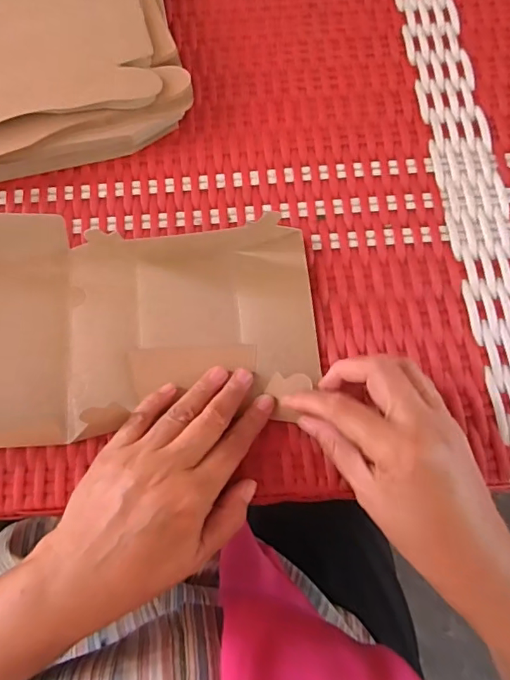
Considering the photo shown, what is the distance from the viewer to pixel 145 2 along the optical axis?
37.0 centimetres

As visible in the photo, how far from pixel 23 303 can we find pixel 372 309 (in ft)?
0.800

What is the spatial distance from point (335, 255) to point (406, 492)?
170 millimetres

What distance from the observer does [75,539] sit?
270 millimetres

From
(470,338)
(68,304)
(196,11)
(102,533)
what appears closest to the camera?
(102,533)

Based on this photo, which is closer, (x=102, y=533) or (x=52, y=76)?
(x=102, y=533)

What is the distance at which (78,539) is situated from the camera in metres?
0.270

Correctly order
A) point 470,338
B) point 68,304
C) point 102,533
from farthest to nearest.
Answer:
point 470,338
point 68,304
point 102,533

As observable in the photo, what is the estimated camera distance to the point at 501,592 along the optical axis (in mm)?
288

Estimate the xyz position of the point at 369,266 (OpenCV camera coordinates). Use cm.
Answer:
(7.6, -5.4, 37.5)

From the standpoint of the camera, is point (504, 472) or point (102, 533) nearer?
point (102, 533)

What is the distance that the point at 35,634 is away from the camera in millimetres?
253

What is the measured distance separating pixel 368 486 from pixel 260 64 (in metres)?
0.330

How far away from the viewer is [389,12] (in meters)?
0.431

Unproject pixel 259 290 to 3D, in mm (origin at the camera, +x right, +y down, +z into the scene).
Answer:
(0, -37, 359)

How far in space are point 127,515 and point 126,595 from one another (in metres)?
0.040

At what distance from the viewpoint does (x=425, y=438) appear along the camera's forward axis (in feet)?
0.929

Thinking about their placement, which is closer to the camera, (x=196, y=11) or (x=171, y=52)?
(x=171, y=52)

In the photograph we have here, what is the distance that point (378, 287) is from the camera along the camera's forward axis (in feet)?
1.220

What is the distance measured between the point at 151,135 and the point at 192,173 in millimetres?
44

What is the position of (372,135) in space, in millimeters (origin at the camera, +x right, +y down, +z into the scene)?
(86, -161, 403)

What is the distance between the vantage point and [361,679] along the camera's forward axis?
297mm

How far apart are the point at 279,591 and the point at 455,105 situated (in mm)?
416
